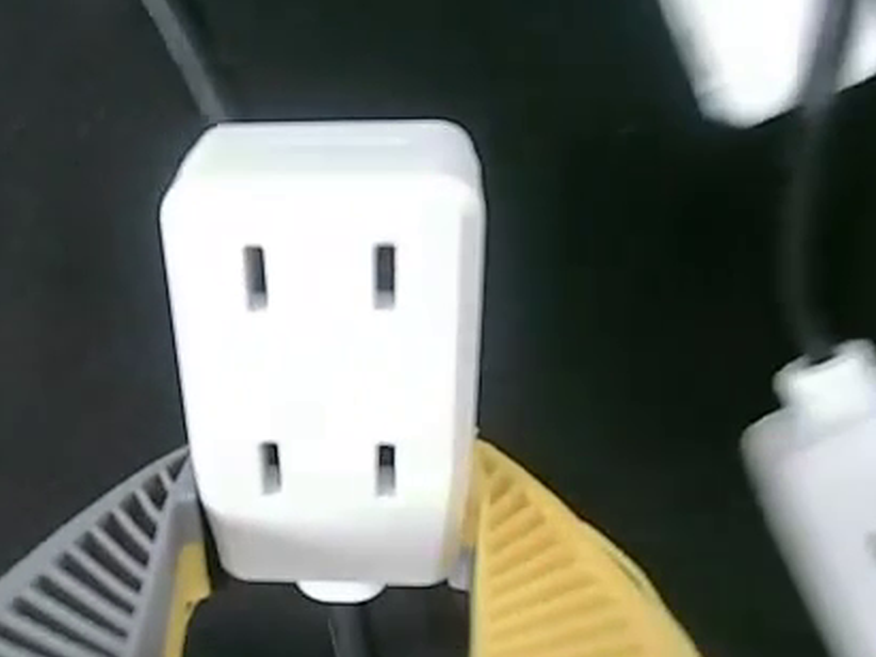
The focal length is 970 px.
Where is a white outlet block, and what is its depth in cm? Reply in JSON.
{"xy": [322, 242], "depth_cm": 10.2}
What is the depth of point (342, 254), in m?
0.102
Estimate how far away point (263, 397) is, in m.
0.111
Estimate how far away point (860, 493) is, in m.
0.140
